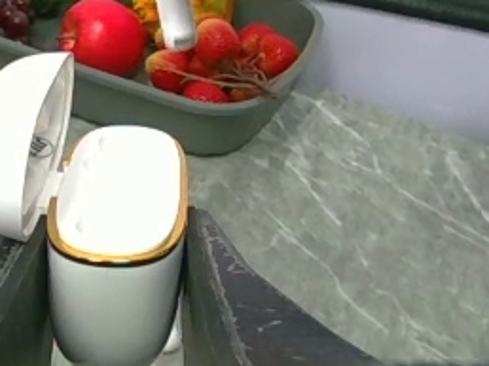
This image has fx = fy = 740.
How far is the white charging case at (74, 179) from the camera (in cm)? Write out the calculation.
True size ~ 5.3 cm
Edges: (1, 69), (171, 325)
Size in pixels = sqrt((171 - 1)**2 + (325 - 69)**2) = 307 px
Depth = focal length * true size / size in pixels = 740 * 5.3 / 307 = 12.8 cm
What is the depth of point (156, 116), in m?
0.60
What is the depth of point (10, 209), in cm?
11.3
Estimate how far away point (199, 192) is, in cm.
58.8
